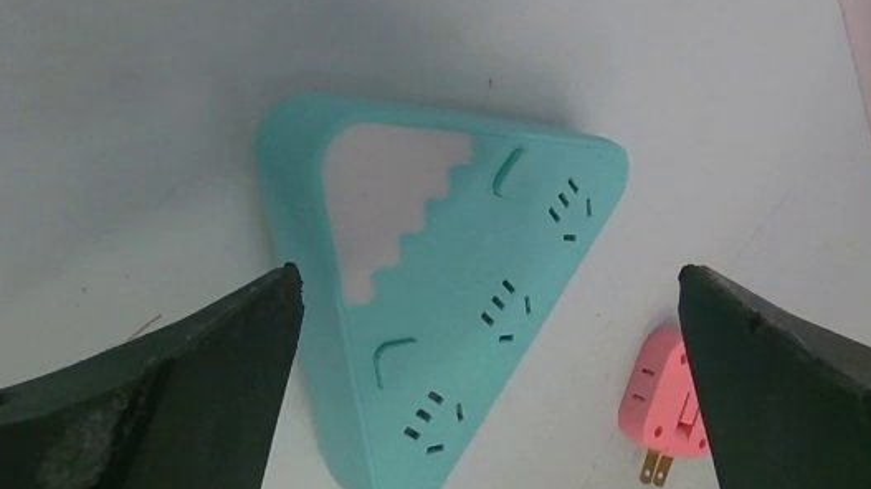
Query: is the gripper right of the pale teal adapter near (410, 362)
Result: Yes.
Query: I'd like the distance from the camera to the pale teal adapter near (410, 362). Use a full sentence.
Result: From the viewpoint of this photo, the pale teal adapter near (410, 362) is 18.6 cm away.
